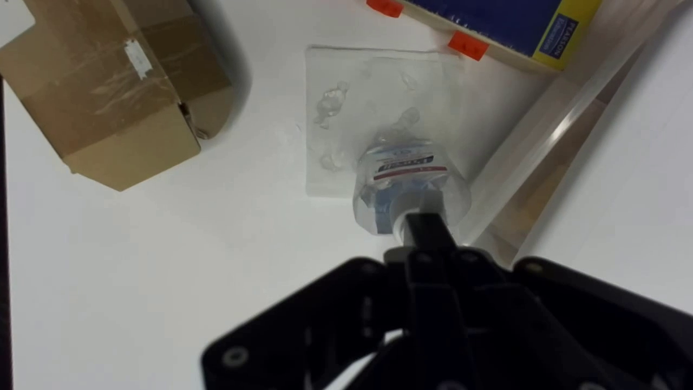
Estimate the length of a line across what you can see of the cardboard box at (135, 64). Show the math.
Real span ≈ 14.1 cm
Opposite edges: (31, 115), (203, 31)
Apparent span = √((203 - 31)² + (115 - 31)²) = 191 px
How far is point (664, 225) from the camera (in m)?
0.217
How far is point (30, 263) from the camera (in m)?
0.393
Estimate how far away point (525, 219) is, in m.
0.328
